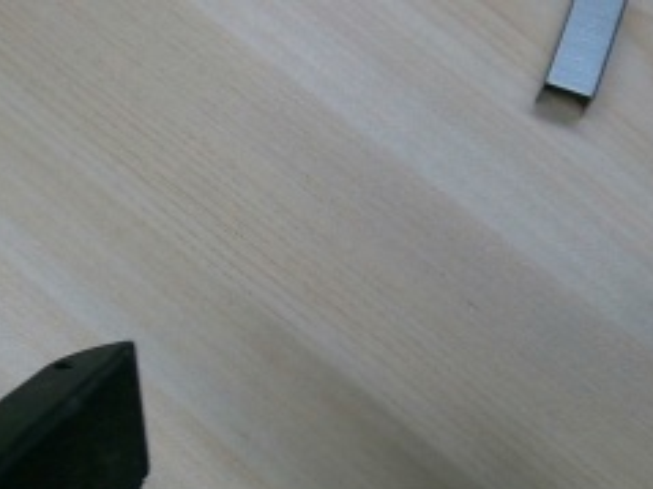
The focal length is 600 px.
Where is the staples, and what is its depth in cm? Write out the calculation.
Pixel: (586, 42)
Opposite edges: (559, 38), (608, 55)
Apparent span = √((608 − 559)² + (55 − 38)²) = 52 px
Physical span ≈ 1.3 cm
Distance = focal length × physical span ÷ apparent span = 600 × 1.3 ÷ 52 = 15.0 cm
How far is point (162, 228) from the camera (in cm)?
14.9
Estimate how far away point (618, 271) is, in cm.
14.5
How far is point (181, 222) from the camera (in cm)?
15.0
